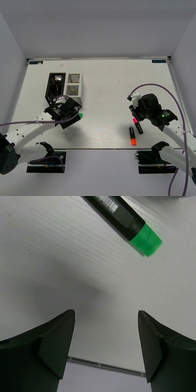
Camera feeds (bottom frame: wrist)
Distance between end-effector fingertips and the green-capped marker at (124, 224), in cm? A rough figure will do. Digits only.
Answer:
10
